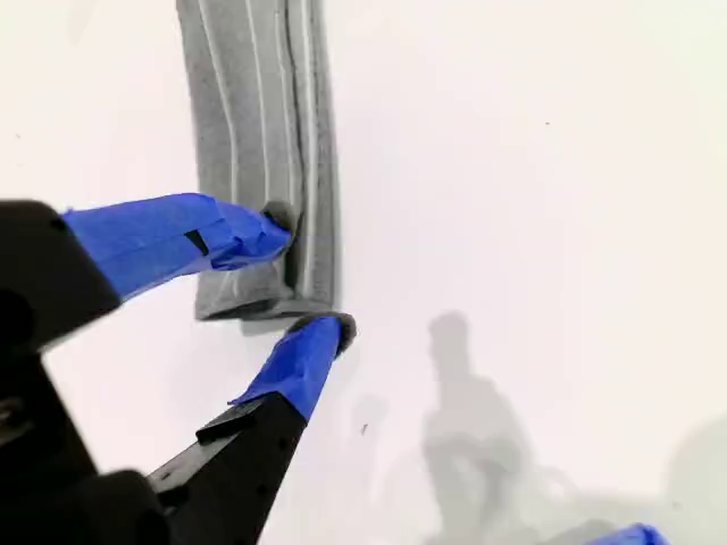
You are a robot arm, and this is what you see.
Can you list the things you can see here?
Robot gripper, striped cloth, white surface, another blue tip
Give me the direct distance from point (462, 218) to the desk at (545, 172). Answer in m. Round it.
0.04 m
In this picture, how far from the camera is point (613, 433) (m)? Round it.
0.18 m
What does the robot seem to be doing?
Folding or handling a cloth
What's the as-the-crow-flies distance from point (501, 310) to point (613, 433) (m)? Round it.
0.06 m
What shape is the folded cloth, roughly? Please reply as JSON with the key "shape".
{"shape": "long rectangular strip"}
